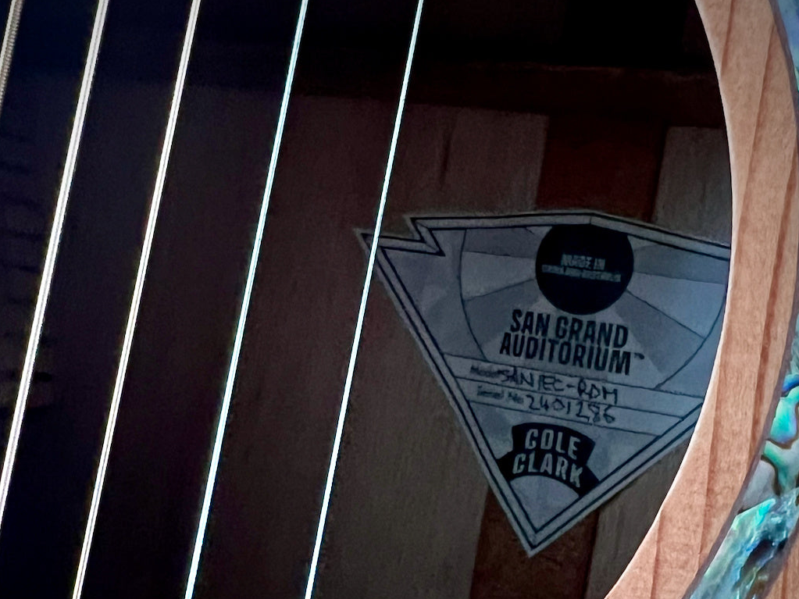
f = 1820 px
[request] From the viewpoint of this shot, is the dark circular badge on label at 583,268 under 13cm away? Write 1 for yes and 0 for no.
[reply] 0
[request] Next, the distance between the dark circular badge on label at 583,268 and the surface at 191,369.
[reply] Straight-line distance, the dark circular badge on label at 583,268 to the surface at 191,369: 7.4cm.
[request] Which sits further from the lens, the surface at 411,225 or the surface at 750,418?
[reply] Seen from the camera, of the surface at 750,418 and the surface at 411,225 the further one is the surface at 411,225.
[request] What's the distance to the surface at 217,190 from the camera position?
[reply] The camera is separated from the surface at 217,190 by 33.6cm.
[request] What is the Euclidean distance between the surface at 750,418 and the surface at 217,190?
[reply] Straight-line distance, the surface at 750,418 to the surface at 217,190: 15.7cm.
